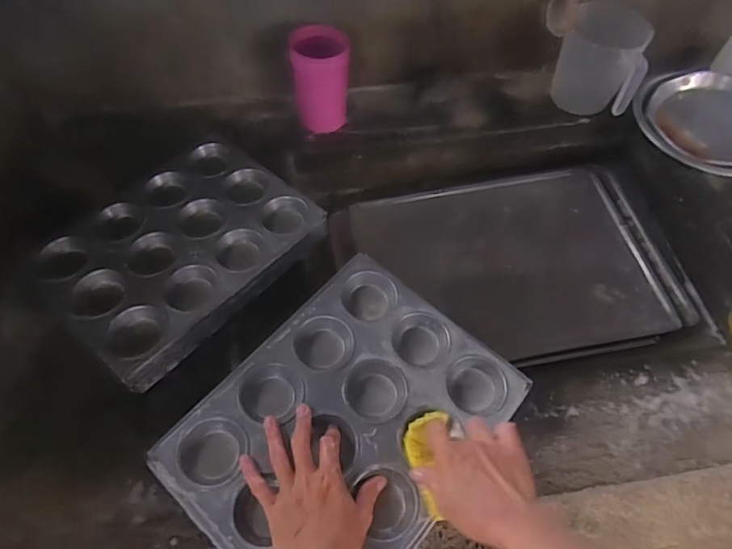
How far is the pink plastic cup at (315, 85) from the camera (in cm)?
77.6
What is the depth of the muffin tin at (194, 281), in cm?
65.2
